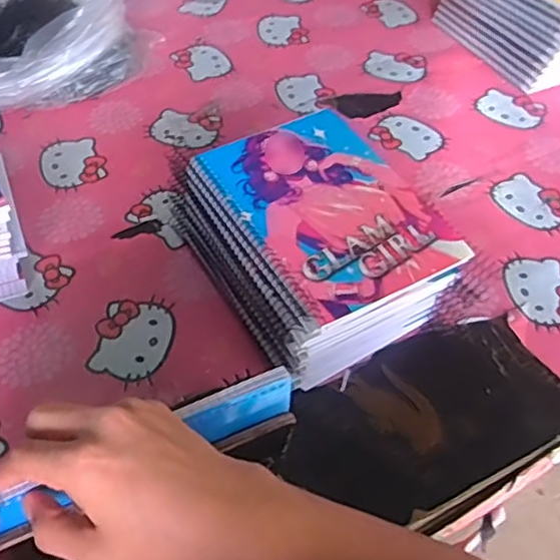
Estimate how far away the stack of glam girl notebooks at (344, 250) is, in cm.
57.0
